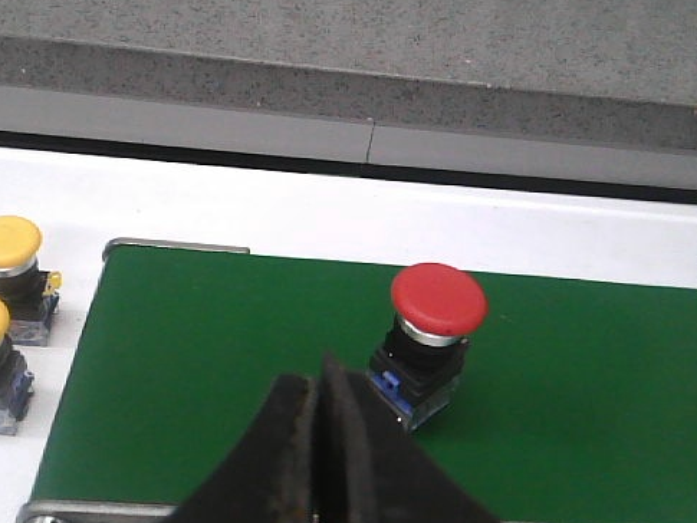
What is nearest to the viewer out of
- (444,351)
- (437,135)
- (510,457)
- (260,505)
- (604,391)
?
(260,505)

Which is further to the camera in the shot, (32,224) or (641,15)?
(641,15)

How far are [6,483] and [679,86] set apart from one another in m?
0.53

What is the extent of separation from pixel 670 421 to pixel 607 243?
0.739ft

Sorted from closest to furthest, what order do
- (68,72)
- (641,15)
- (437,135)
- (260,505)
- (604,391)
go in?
(260,505), (604,391), (68,72), (437,135), (641,15)

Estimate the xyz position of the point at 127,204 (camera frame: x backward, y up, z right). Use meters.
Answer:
(-0.509, 0.041, -0.161)

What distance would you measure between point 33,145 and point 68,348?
20.6 centimetres

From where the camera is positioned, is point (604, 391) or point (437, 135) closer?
point (604, 391)

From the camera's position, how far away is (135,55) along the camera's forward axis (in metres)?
0.49

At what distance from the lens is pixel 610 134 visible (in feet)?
1.81

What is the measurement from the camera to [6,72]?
0.49 m

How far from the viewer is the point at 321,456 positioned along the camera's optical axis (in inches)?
4.06

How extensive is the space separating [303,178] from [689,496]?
0.34m

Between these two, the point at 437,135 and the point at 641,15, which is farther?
the point at 641,15

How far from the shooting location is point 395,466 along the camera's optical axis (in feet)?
0.27

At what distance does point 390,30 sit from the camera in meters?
0.56

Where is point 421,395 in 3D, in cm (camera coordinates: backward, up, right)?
(-30.3, -5.7, 3.1)

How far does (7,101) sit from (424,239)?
324 mm

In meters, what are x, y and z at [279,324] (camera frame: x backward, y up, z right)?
(-0.362, -0.032, -0.035)

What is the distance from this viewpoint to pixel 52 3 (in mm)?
512

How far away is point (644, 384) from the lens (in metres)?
0.37

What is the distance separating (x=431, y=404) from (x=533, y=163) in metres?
0.31

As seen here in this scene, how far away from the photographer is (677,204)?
602 mm
